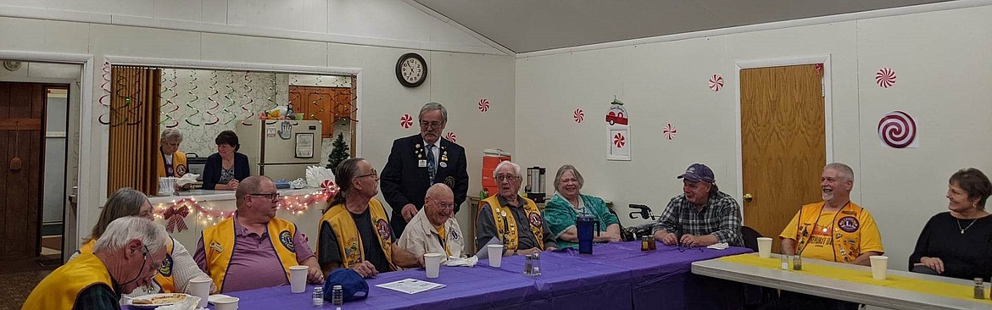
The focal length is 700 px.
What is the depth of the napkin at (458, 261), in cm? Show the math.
Endpoints: (442, 263), (478, 261)
Real size ≈ 16.3 cm
Apparent size = √((478 - 442)² + (263 - 261)²) = 36 px
Distance = focal length × real size / apparent size = 700 × 16.3 / 36 = 316.9 cm
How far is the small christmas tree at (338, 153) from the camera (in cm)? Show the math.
Endpoints: (347, 142), (326, 168)
Real size ≈ 29.6 cm
Apparent size = √((347 - 326)² + (168 - 142)²) = 33 px
Distance = focal length × real size / apparent size = 700 × 29.6 / 33 = 627.9 cm
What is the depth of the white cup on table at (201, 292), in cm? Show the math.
Endpoints: (200, 276), (200, 308)
Real size ≈ 10.9 cm
Apparent size = 308 - 276 = 32 px
Distance = focal length × real size / apparent size = 700 × 10.9 / 32 = 238.4 cm
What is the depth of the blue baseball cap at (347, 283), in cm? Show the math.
Endpoints: (323, 287), (369, 287)
Real size ≈ 16.3 cm
Apparent size = 369 - 323 = 46 px
Distance = focal length × real size / apparent size = 700 × 16.3 / 46 = 248.0 cm
